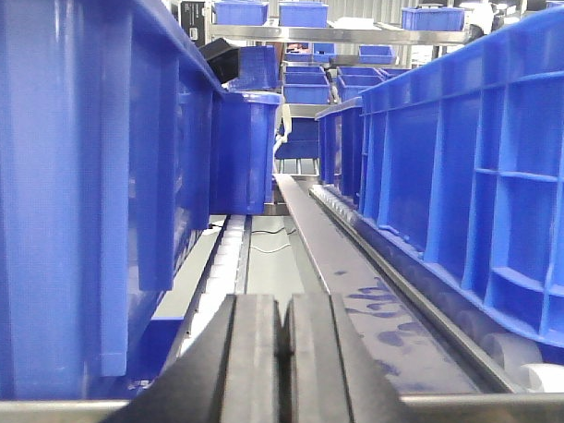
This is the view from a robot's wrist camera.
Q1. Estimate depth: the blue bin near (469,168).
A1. 29.1 centimeters

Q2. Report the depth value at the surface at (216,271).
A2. 44.6 centimeters

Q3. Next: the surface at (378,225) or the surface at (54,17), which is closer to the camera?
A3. The surface at (54,17)

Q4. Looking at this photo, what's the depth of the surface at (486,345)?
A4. 26.2 centimeters

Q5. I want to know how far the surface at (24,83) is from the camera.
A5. 15.7 centimeters

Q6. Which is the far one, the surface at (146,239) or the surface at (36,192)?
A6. The surface at (146,239)

